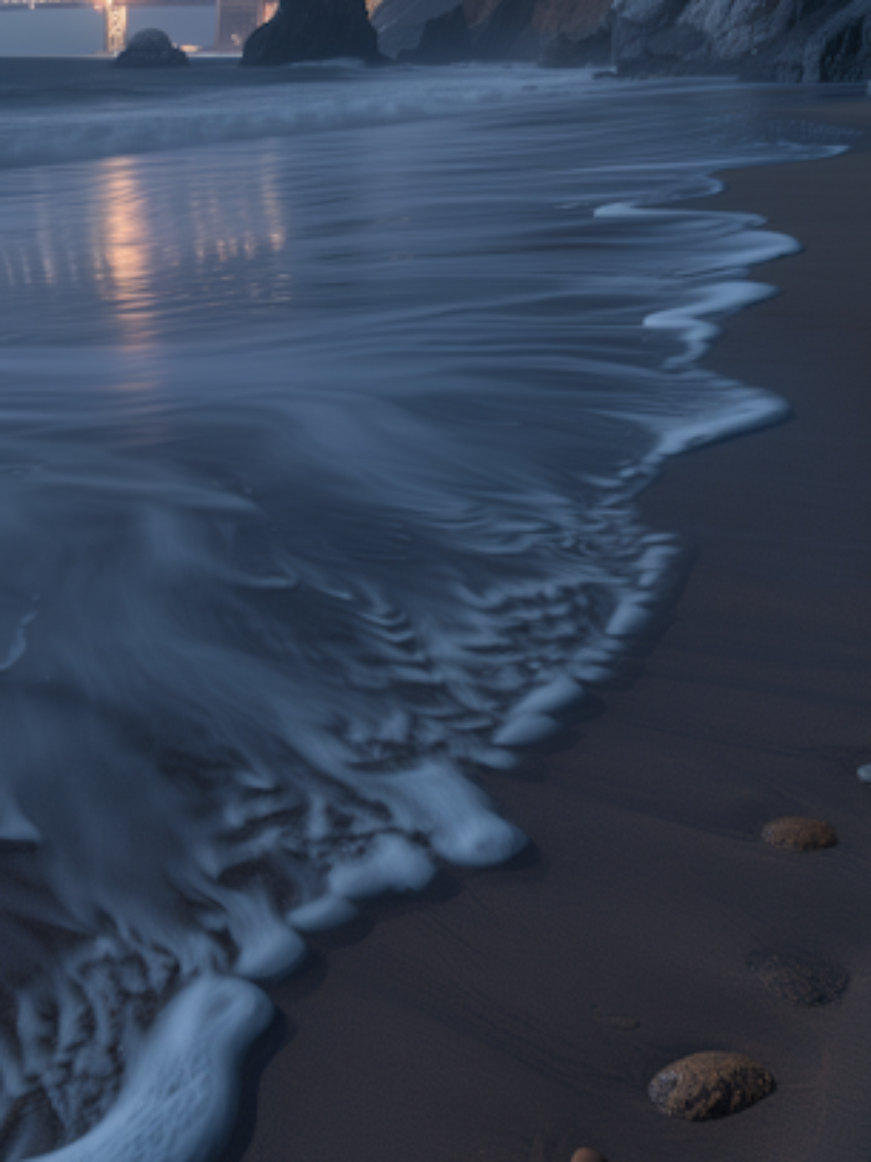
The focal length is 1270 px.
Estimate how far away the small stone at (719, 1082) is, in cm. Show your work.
Endpoints: (651, 1102), (765, 1068)
Physical span ≈ 10.7 cm
Span in pixels = √((765 - 651)² + (1102 - 1068)²) = 119 px
Depth = focal length × physical span / span in pixels = 1270 × 10.7 / 119 = 114.2 cm
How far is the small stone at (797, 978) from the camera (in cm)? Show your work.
Endpoints: (746, 959), (841, 993)
Physical span ≈ 10.1 cm
Span in pixels = √((841 - 746)² + (993 - 959)²) = 101 px
Depth = focal length × physical span / span in pixels = 1270 × 10.1 / 101 = 127.0 cm
